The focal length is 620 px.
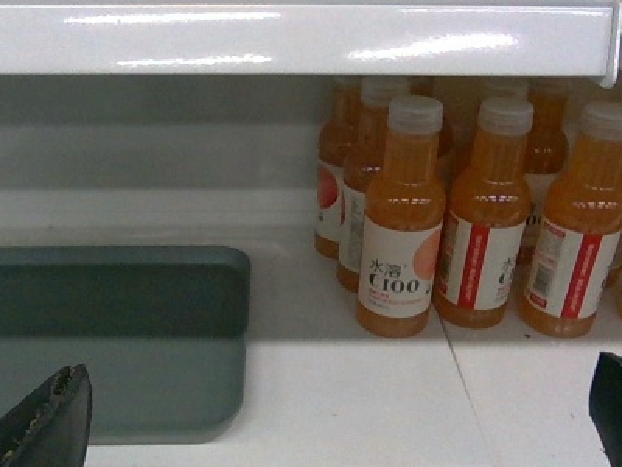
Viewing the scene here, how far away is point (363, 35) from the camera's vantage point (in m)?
0.26

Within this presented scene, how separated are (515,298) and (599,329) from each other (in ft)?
0.24

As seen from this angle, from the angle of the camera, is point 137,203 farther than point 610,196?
Yes

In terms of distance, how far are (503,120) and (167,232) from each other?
1.183 ft

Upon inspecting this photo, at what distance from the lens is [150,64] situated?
0.26 m

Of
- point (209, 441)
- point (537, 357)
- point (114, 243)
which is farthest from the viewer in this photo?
point (114, 243)

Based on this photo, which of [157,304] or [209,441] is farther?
[157,304]

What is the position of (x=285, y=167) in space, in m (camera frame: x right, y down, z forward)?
(-0.028, -0.068, 0.647)

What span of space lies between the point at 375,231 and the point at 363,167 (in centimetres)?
7.0

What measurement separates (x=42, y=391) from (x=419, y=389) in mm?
415

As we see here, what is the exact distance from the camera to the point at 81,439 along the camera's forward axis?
9.5 centimetres

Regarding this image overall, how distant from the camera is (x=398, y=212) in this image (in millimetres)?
476

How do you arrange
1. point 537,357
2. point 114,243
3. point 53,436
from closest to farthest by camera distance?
point 53,436 < point 537,357 < point 114,243

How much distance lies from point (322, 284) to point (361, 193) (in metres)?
0.11

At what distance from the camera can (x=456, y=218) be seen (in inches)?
19.94

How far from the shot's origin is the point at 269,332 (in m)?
0.52

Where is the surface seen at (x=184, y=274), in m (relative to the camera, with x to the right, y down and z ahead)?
(-0.122, 0.040, 0.590)

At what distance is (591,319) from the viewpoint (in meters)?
0.54

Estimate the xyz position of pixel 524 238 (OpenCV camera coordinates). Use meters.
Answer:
(0.184, 0.005, 0.548)

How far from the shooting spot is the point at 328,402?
0.46 m

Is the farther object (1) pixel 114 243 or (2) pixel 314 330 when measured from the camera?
(1) pixel 114 243

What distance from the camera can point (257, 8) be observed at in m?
0.25

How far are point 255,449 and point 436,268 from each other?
0.21m
